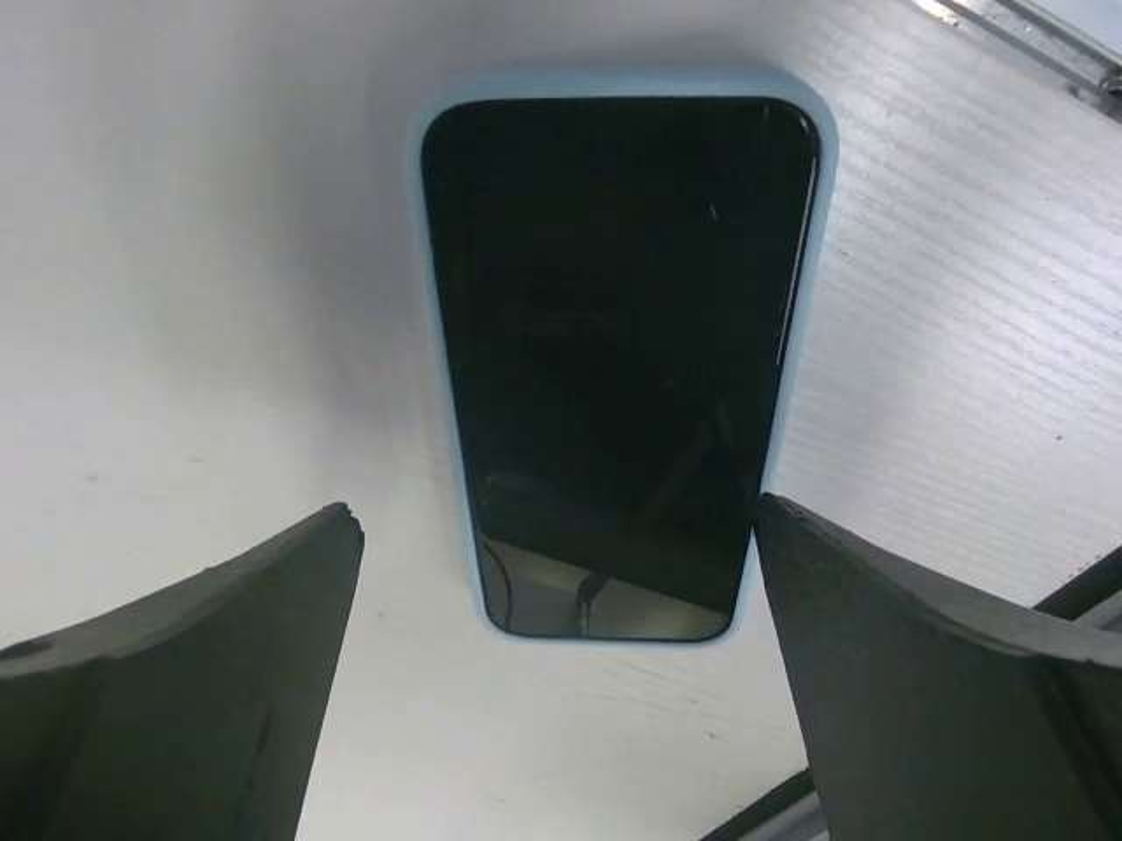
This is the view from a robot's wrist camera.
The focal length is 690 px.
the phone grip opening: 0.068 m.
